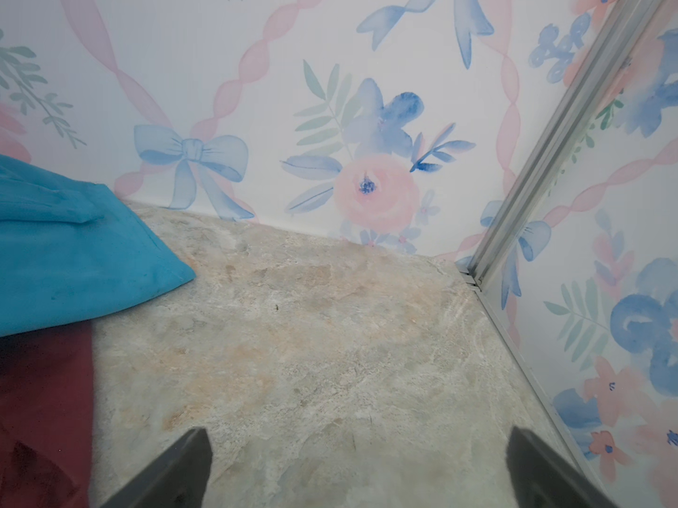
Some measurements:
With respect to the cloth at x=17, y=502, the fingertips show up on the right side of the frame.
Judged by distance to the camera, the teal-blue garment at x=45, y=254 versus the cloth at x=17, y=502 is farther.
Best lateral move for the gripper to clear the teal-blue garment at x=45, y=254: right.
